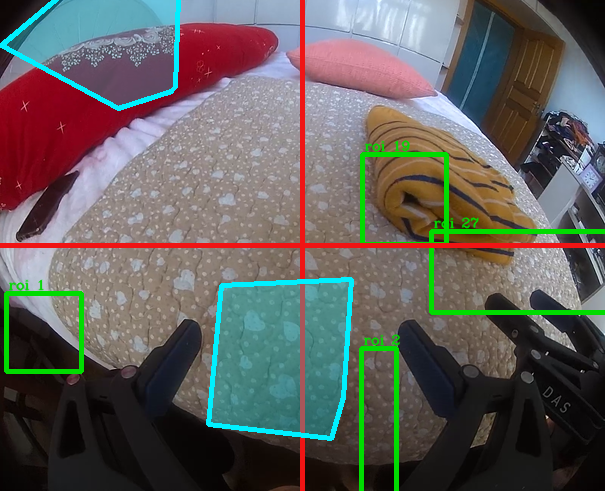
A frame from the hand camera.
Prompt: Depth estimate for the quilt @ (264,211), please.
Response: 21.2 centimeters

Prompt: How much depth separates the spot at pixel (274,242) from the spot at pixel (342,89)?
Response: 28.7 centimeters

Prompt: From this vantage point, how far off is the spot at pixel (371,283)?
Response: 17.6 centimeters

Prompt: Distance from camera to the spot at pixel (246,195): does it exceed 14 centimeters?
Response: yes

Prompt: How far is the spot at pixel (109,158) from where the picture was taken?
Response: 25.9 centimeters

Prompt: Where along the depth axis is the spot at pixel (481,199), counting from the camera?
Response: 17.4 centimeters

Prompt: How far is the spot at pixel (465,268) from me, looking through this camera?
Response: 19.6 centimeters

